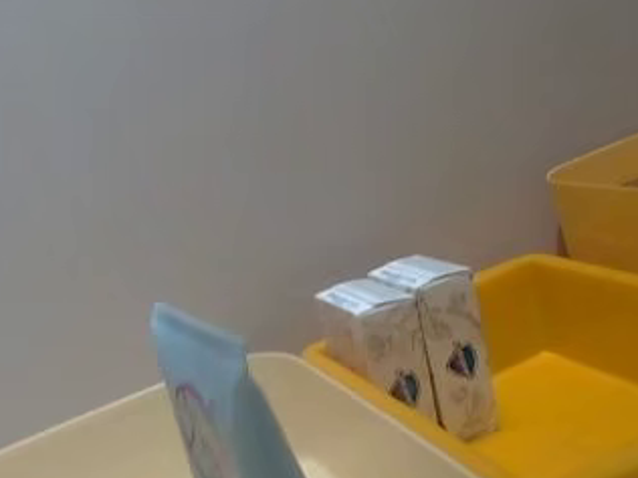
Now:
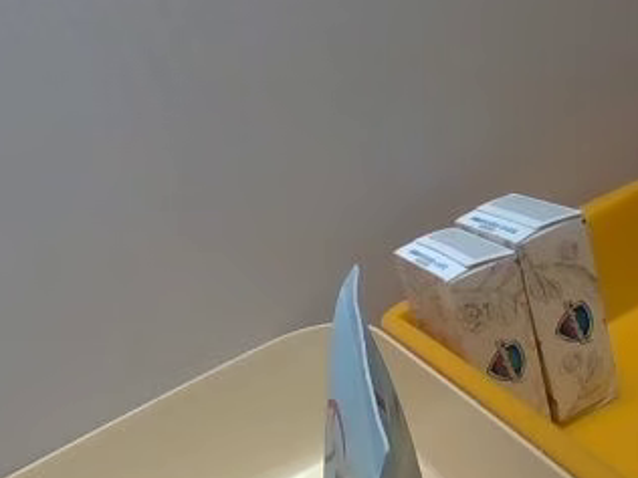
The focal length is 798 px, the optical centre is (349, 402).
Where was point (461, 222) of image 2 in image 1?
[372, 275]
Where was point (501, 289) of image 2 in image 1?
[401, 325]
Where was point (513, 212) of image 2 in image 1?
[415, 267]
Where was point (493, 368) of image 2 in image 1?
[394, 393]
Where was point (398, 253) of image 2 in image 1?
[318, 296]
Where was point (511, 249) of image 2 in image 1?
[411, 293]
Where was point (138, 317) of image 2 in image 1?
[87, 335]
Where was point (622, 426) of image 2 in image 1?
[500, 451]
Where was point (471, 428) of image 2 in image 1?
[370, 432]
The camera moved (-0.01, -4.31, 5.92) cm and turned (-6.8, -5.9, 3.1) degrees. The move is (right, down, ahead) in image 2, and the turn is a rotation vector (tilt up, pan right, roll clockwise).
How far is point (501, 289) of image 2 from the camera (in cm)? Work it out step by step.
In image 1: (401, 325)
Lens distortion: small
With the camera's turn undone = (401, 325) rotated by (6.8, 5.9, -3.1) degrees = (479, 221)
Parallax in y = 221 − 289 = -68 px
Pixels from centre = 221 − 402 = -181 px
Depth = (focal length × move down − pixels from centre × move ahead) / parallax = (798 × (-4.31) − (-181) × 5.92) / (-68) = (-3439.38 − (-1071.52)) / (-68) = -2367.86 / (-68) = 34.8 cm
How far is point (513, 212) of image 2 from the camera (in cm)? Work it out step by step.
In image 1: (415, 267)
Lens distortion: small
With the camera's turn undone = (415, 267) rotated by (6.8, 5.9, -3.1) degrees = (491, 159)
Parallax in y = 159 − 212 = -53 px
Pixels from centre = 159 − 402 = -243 px
Depth = (focal length × move down − pixels from centre × move ahead) / parallax = (798 × (-4.31) − (-243) × 5.92) / (-53) = (-3439.38 − (-1438.56)) / (-53) = -2000.82 / (-53) = 37.8 cm
